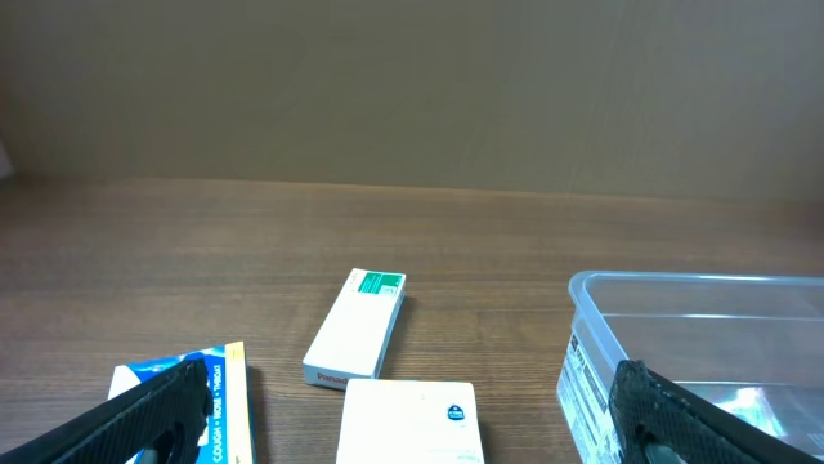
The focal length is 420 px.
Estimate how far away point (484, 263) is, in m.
0.455
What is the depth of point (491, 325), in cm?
37.0
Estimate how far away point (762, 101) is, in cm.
57.0
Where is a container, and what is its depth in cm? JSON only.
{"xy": [722, 330], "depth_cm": 29.8}
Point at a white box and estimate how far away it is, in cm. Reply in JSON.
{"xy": [348, 349], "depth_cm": 30.0}
